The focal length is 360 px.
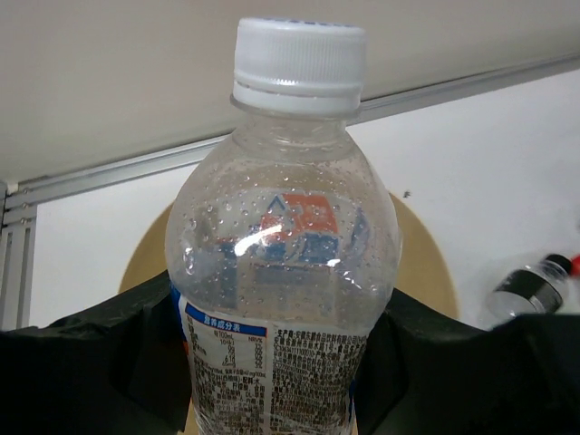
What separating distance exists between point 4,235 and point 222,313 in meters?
0.662

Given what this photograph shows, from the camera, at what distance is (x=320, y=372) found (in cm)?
9.1

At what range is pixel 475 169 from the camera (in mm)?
538

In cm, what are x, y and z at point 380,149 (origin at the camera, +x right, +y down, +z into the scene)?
(14.4, -11.3, 56.7)

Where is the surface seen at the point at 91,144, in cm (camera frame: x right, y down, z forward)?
(-32.1, -12.4, 57.2)

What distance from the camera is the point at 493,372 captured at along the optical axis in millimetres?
31

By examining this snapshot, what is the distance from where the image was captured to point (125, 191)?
1.889 feet

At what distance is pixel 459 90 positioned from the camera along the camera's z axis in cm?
60.6

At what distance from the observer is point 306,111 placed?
95 mm

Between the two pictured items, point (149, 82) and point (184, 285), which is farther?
point (149, 82)

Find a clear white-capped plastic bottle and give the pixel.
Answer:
[285, 236]

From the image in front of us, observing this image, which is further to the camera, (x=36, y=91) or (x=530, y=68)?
(x=530, y=68)

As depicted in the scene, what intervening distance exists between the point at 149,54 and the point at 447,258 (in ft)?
1.564

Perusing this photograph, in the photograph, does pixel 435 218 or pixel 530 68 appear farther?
pixel 530 68

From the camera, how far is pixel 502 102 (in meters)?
0.586

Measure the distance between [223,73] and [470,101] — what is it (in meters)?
0.409

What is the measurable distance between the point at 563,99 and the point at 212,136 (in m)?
0.585

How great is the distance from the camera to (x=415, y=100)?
605 mm
